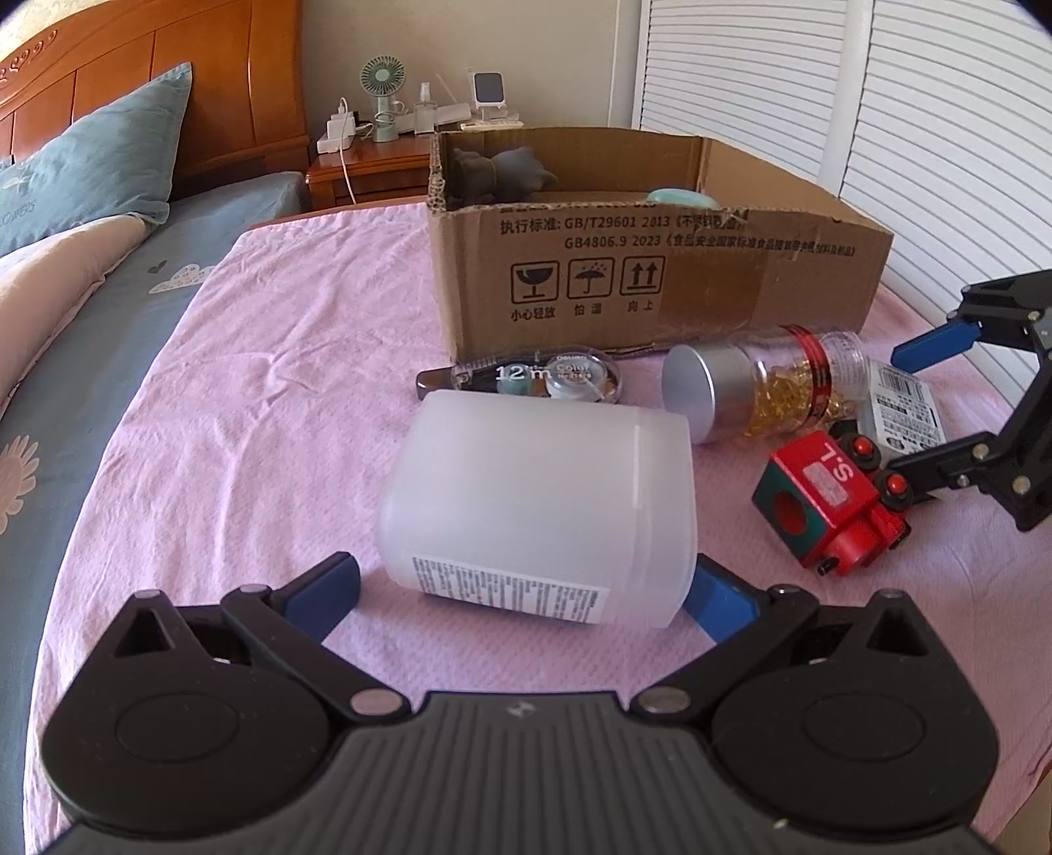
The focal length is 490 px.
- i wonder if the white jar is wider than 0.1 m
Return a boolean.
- false
